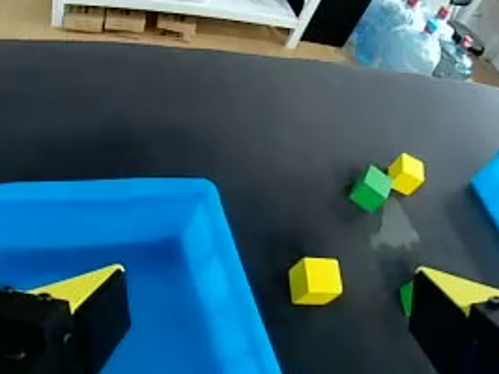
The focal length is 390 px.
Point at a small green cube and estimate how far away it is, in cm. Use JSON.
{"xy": [369, 195], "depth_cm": 38.2}
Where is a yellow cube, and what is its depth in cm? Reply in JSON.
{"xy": [314, 279], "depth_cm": 28.3}
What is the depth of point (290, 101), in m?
0.457
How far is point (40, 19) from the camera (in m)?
1.410
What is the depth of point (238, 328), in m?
0.218
